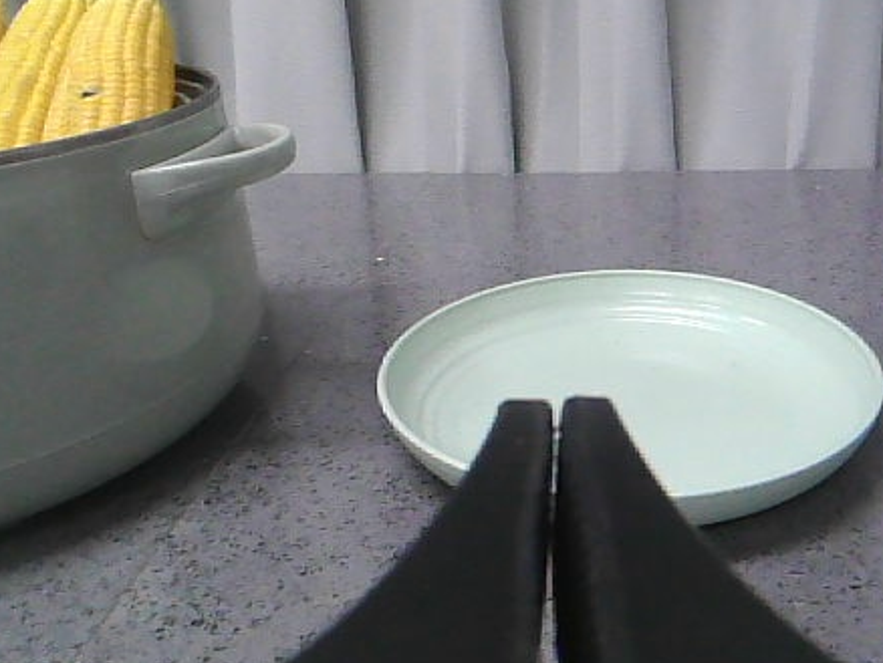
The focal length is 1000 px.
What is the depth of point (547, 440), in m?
0.103
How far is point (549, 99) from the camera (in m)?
0.794
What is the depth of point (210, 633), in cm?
29.9
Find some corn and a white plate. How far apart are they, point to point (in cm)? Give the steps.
Corn: pixel (9, 103), depth ≈ 41.8 cm
White plate: pixel (744, 393), depth ≈ 41.2 cm
Offset in the image plane ≈ 32.7 cm
Depth offset = 41.8 − 41.2 = 0.6 cm
Total distance = √(offset in the image plane² + depth offset²) = √(32.7² + 0.6²) = 32.7 cm
